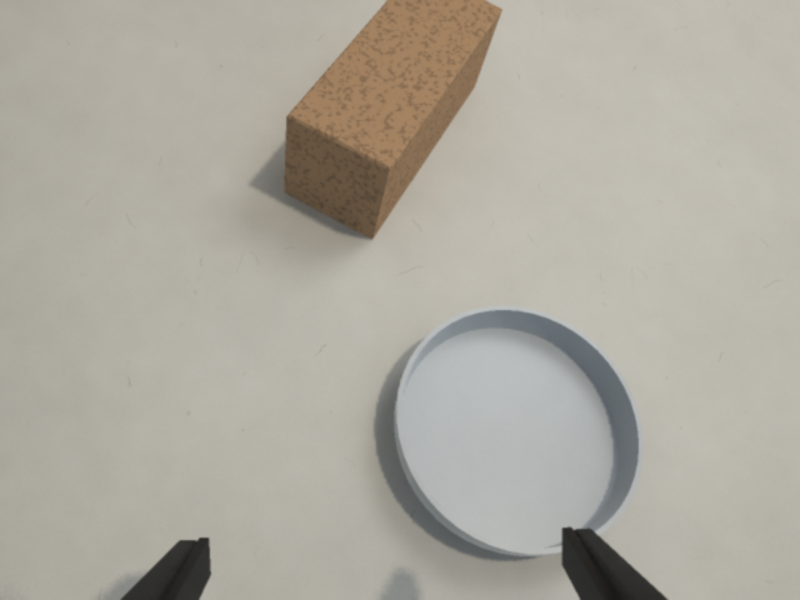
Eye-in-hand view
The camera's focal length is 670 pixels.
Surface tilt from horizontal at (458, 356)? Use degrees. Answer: 0
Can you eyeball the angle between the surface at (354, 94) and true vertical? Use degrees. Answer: 90
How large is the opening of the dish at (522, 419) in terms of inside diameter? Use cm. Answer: 7.9
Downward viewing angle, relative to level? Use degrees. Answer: 60
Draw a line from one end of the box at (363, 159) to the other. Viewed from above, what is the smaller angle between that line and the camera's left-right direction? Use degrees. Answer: 63
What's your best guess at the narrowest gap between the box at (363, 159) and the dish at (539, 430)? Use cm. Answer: 4.7
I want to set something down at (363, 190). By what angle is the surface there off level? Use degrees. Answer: 90
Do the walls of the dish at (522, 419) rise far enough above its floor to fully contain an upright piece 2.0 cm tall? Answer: no
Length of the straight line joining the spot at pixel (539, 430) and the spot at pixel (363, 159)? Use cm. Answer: 10.9
